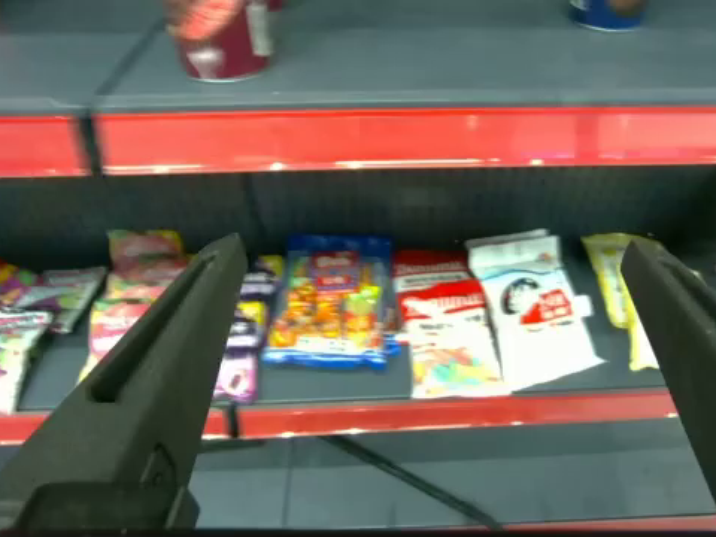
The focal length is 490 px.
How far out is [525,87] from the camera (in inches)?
13.67

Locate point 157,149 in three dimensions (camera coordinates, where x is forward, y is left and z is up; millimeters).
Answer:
(355, 139, 83)

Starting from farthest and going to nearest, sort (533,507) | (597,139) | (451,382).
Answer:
(533,507) > (451,382) > (597,139)

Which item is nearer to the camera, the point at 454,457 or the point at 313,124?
the point at 313,124

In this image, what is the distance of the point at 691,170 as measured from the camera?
0.706 metres

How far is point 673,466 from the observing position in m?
0.922

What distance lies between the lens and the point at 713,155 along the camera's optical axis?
33.0 centimetres

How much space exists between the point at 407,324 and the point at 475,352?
0.098 metres

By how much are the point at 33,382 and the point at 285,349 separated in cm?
36.5

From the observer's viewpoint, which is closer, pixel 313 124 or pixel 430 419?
pixel 313 124

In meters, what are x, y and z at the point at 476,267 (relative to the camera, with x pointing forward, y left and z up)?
(0.706, -0.175, 0.001)

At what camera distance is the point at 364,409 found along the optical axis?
62.8 centimetres

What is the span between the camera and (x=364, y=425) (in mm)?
640

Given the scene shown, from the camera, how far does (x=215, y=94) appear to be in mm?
359

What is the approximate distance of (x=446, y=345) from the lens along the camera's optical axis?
644 mm

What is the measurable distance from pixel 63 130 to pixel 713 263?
34.32 inches

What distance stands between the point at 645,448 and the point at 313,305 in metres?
0.765

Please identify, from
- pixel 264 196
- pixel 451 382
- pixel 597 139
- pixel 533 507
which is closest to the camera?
pixel 597 139

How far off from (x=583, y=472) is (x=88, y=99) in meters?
1.003

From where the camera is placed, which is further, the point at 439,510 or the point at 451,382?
the point at 439,510

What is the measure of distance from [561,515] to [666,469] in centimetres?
24.3

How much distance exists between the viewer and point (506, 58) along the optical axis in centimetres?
38.7

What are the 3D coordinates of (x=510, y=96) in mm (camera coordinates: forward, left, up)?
(339, -109, 122)
